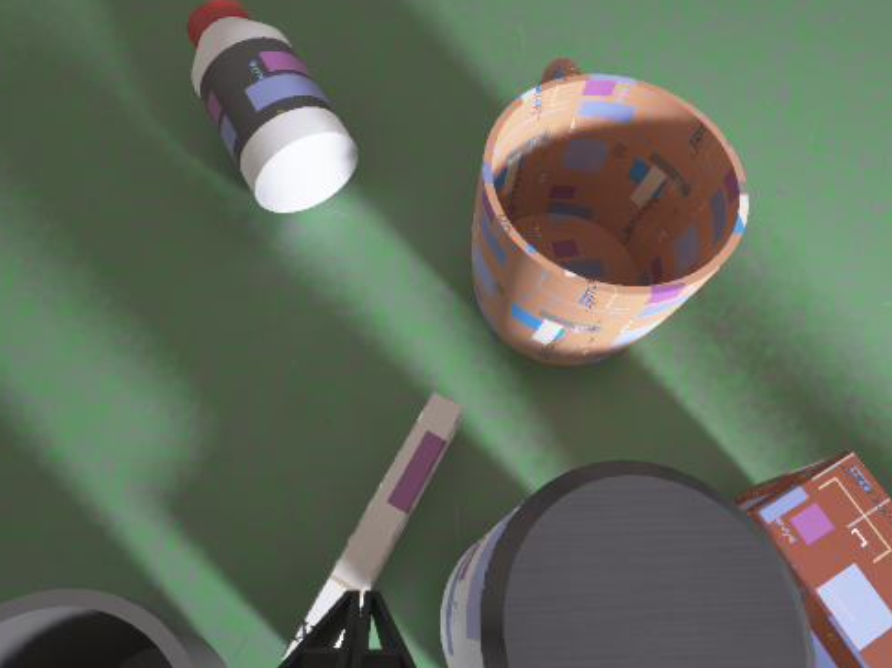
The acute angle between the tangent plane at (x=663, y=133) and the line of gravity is 1 deg.
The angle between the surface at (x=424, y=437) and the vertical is 90 deg.
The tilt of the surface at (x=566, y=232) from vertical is 90 deg.
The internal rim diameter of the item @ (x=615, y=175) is 83 mm.
